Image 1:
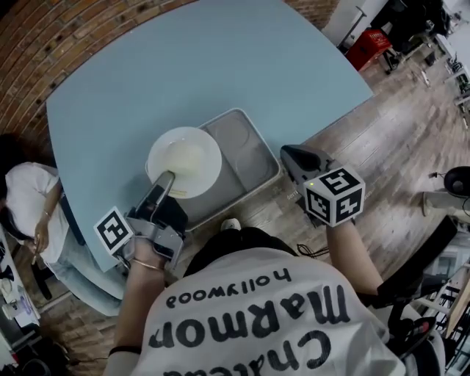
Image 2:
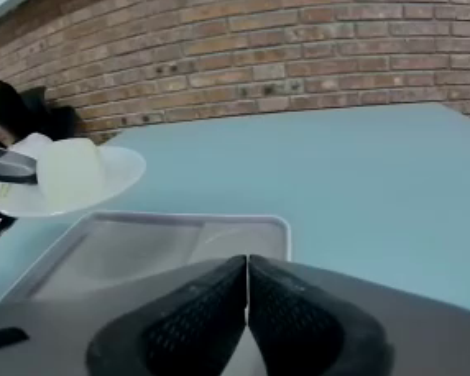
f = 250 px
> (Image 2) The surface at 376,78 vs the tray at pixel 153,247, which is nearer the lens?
tray at pixel 153,247
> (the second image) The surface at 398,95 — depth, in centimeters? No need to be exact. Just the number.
73
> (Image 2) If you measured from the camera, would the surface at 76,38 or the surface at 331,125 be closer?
surface at 331,125
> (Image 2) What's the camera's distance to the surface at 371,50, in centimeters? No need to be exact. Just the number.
67
